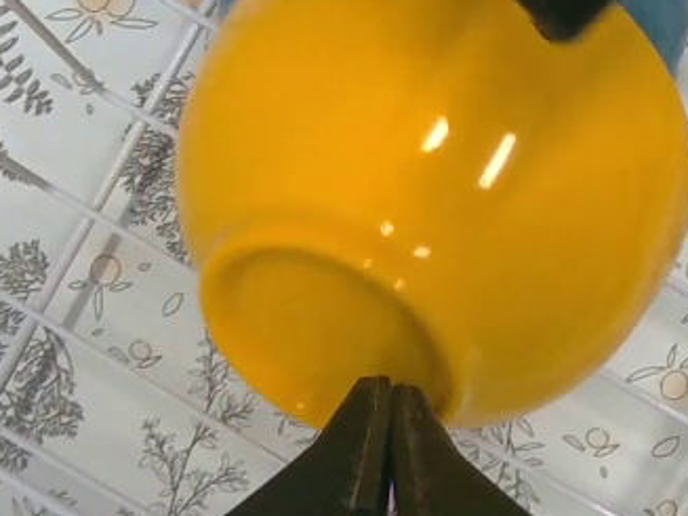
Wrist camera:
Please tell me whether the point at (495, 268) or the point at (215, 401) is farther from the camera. the point at (215, 401)
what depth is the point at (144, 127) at roughly 24.8 cm
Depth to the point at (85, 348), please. roughly 24.8 cm
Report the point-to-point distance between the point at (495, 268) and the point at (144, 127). roughly 14.8 cm
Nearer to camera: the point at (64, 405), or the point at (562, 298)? the point at (562, 298)
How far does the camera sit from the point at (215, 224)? roughly 14.5 cm
